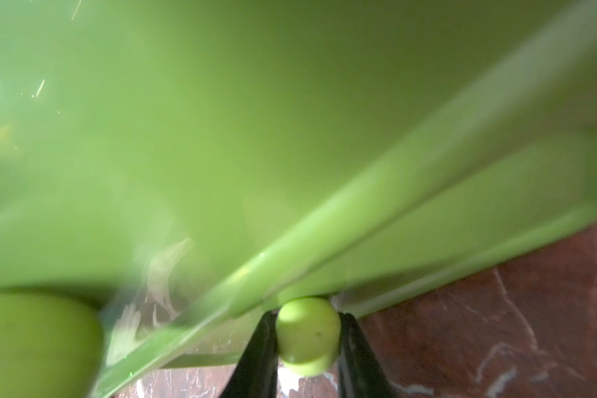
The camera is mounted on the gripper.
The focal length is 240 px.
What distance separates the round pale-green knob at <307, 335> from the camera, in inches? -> 3.0 in.
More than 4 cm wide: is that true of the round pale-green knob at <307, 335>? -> No.
